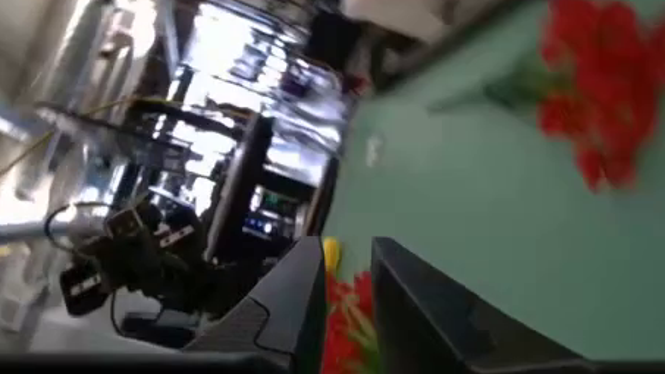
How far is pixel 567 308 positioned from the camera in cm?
26.3

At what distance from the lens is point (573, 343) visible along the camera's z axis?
252 mm

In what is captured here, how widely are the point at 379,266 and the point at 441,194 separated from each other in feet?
1.175

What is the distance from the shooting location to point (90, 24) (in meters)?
4.188

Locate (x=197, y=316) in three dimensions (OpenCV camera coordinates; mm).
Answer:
(-203, 193, 706)

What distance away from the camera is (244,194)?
124.4 centimetres

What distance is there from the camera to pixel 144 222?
608 mm

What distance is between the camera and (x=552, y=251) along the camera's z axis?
0.287m

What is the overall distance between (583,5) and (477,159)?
0.144 metres

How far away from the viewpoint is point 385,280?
8.9 cm

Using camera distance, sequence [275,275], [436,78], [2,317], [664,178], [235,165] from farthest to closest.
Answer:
[2,317] → [235,165] → [436,78] → [664,178] → [275,275]

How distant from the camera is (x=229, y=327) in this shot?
0.064 metres

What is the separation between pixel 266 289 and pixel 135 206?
0.592m

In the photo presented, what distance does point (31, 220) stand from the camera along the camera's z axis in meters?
4.071

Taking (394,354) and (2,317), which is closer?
(394,354)

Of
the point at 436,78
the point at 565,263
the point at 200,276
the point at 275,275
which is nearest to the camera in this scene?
the point at 275,275

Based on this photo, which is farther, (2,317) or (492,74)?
(2,317)

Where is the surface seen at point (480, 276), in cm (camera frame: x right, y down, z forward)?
(10.4, 6.3, 34.6)

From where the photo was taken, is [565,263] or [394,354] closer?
[394,354]

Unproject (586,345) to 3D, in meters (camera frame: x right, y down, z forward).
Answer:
(0.125, 0.078, 0.244)

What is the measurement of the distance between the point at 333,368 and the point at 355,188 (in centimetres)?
27.2

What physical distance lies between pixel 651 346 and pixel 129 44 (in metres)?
5.084
